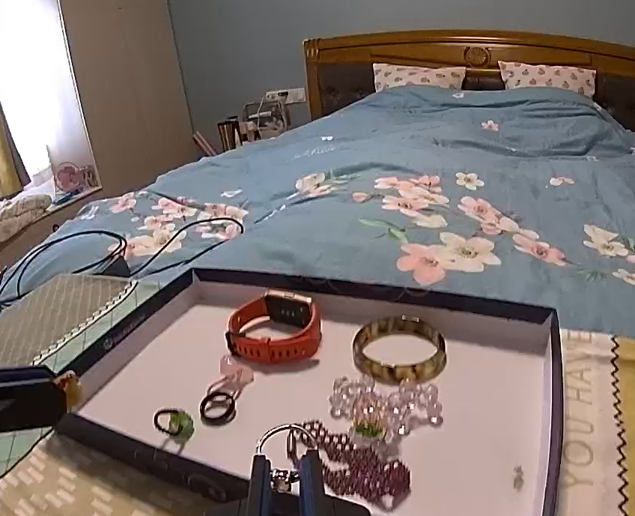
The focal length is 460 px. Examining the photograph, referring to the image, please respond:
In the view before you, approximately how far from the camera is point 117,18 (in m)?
2.32

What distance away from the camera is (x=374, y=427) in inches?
9.21

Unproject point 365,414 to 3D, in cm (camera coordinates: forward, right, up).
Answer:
(24.6, 2.8, -8.7)

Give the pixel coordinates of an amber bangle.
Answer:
(397, 347)

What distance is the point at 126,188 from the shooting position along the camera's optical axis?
256.0cm

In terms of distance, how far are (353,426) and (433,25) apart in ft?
7.59

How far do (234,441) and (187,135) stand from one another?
2988 millimetres

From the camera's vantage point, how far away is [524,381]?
262mm

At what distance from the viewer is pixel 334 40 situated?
2288 millimetres

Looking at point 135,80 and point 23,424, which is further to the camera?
point 135,80

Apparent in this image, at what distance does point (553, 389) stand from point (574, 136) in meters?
1.54

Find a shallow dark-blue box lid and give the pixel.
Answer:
(549, 435)

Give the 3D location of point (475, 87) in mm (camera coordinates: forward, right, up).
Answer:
(1960, 732, 821)

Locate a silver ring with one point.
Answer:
[278,429]

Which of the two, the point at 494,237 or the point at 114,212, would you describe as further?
the point at 114,212

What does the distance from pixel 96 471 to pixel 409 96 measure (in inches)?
76.89

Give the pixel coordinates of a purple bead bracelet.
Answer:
(369, 472)

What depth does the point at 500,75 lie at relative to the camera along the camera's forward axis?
6.241 feet

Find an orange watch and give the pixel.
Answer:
[275, 328]

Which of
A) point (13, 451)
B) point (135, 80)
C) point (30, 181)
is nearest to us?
point (13, 451)

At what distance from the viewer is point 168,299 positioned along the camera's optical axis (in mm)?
372

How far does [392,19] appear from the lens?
215.1 centimetres

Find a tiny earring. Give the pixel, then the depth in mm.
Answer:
(517, 476), 197 mm
